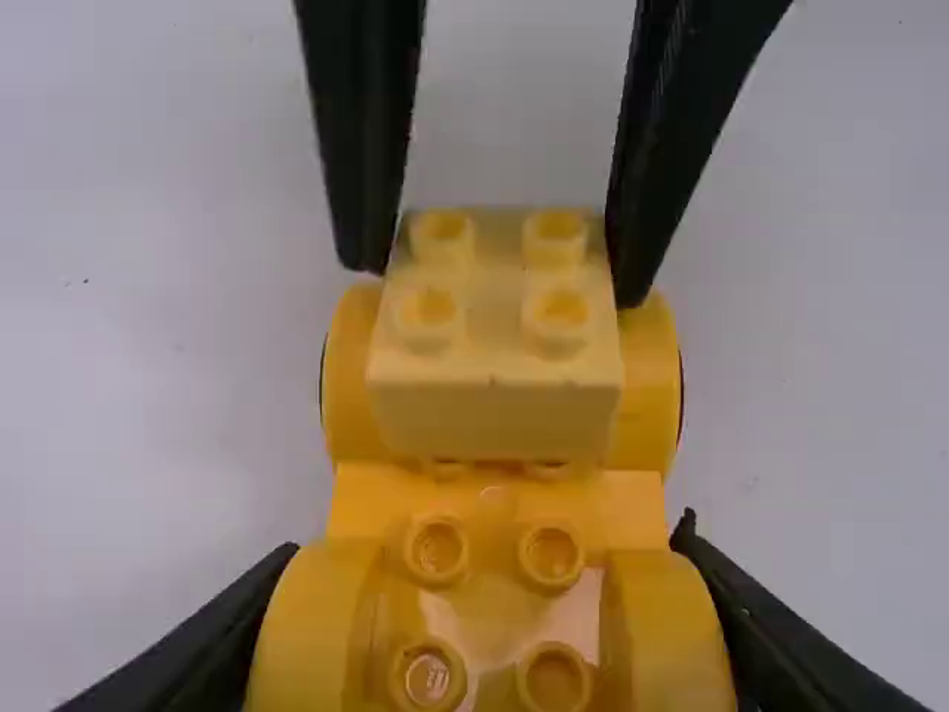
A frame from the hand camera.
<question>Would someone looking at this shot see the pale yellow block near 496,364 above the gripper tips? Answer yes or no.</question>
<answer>Yes</answer>
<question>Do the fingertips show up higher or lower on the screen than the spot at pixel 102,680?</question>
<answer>Higher</answer>
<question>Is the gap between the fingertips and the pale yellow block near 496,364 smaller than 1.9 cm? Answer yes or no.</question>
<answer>No</answer>
